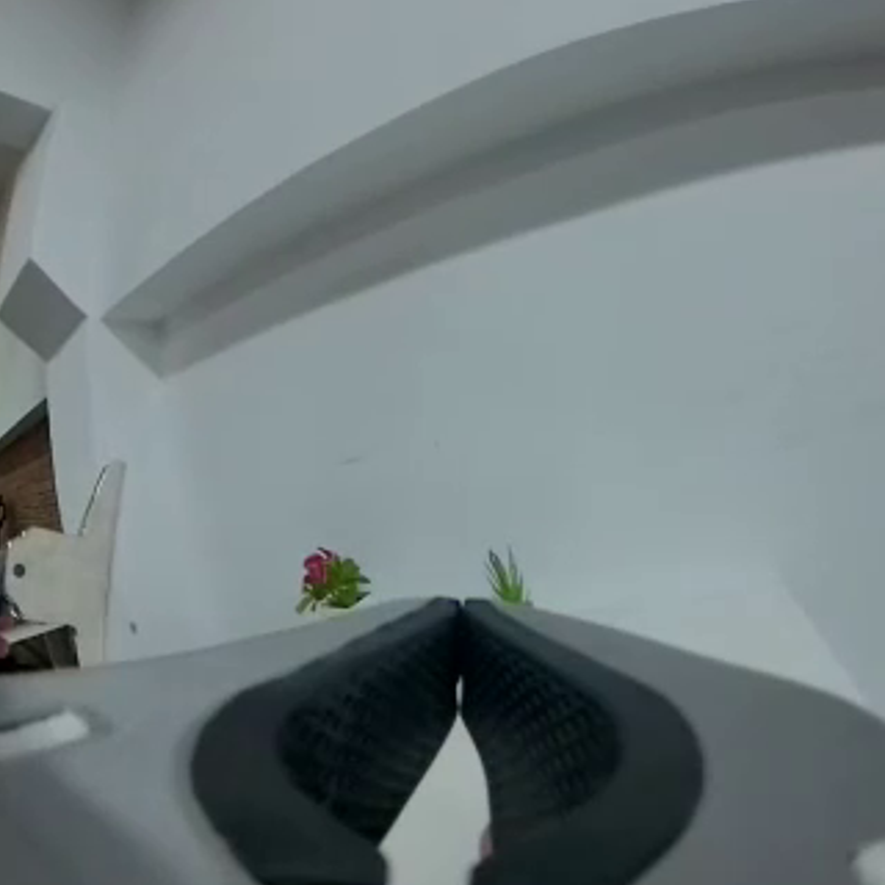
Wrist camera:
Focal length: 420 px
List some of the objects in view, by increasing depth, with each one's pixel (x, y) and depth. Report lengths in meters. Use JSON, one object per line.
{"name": "green plant", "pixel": [504, 576], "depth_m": 0.529}
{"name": "green plant", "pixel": [330, 579], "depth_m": 0.591}

